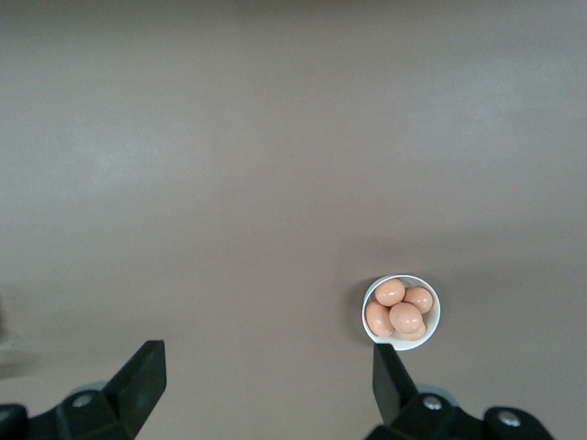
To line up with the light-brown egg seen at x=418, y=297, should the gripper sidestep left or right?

Right.

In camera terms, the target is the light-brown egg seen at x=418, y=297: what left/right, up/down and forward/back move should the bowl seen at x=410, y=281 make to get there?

0.006 meters to the right, 0.020 meters down, 0.021 meters back.

